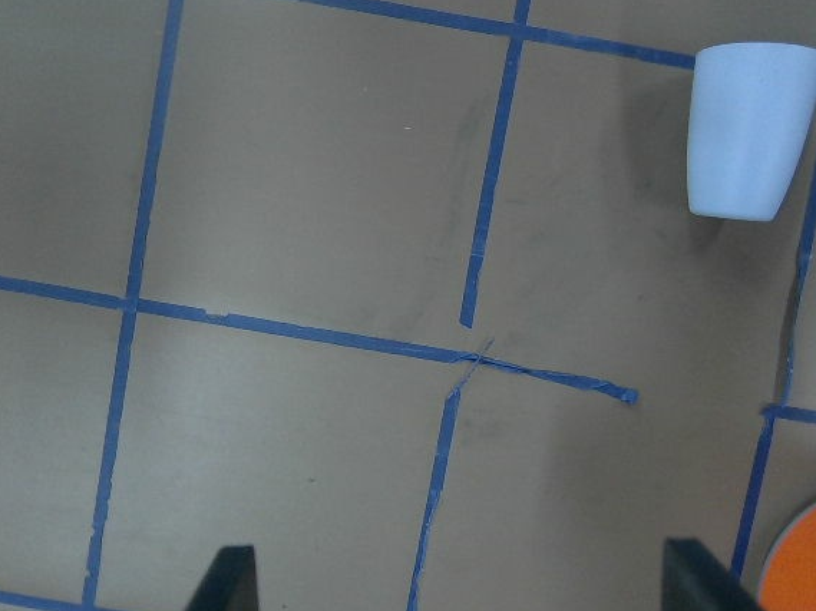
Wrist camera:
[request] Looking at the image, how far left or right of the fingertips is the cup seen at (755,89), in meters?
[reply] 0.205 meters to the right
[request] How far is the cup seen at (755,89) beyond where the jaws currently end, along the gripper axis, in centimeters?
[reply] Approx. 27.9 centimeters
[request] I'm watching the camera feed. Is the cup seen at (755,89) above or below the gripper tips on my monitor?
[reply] Above
